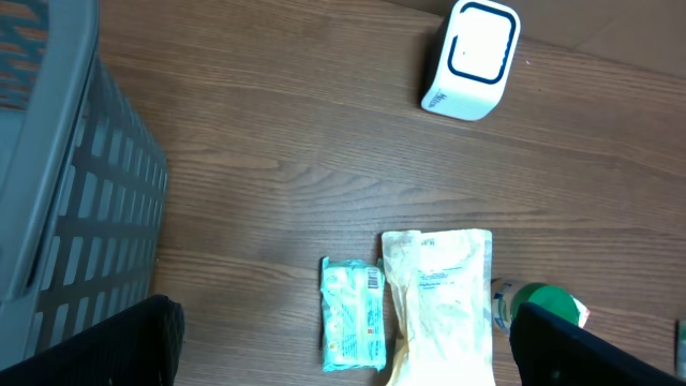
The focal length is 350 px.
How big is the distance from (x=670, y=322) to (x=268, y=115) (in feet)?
2.058

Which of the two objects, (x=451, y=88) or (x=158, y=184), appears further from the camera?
(x=451, y=88)

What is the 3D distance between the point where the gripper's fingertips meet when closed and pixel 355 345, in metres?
0.320

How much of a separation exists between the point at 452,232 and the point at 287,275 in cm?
20.9

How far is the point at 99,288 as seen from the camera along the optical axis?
0.226m

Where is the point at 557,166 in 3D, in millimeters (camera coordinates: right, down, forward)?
(306, -39, 497)

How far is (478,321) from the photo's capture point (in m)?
0.413

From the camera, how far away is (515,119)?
496 mm

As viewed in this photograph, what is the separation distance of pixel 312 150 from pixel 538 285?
305 mm

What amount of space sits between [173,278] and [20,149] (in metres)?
0.293

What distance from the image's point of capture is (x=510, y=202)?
1.562 ft

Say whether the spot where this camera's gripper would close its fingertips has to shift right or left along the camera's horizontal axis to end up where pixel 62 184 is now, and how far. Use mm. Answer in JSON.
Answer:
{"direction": "left", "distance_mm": 114}

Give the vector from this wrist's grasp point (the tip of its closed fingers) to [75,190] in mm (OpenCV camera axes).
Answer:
(-138, -36, 83)

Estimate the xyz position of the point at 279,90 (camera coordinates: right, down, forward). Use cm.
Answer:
(-8.4, -13.2, 44.4)

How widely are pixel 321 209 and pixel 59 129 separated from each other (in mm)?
311

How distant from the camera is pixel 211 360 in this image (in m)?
0.386

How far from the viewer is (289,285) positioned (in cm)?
41.1

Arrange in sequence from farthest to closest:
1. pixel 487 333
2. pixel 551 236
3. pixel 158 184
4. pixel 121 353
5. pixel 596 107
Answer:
pixel 596 107 → pixel 551 236 → pixel 487 333 → pixel 158 184 → pixel 121 353

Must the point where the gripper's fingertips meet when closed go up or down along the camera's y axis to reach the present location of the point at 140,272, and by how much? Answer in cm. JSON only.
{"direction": "down", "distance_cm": 3.9}

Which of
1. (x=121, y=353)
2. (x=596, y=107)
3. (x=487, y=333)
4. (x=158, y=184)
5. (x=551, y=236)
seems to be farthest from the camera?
(x=596, y=107)

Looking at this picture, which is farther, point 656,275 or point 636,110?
point 636,110

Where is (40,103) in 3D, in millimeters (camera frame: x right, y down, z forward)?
(-118, -35, 134)

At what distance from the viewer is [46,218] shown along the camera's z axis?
0.133 meters

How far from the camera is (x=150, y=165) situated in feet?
1.010

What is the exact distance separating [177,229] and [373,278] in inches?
9.16

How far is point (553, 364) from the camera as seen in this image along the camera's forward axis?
0.256 ft
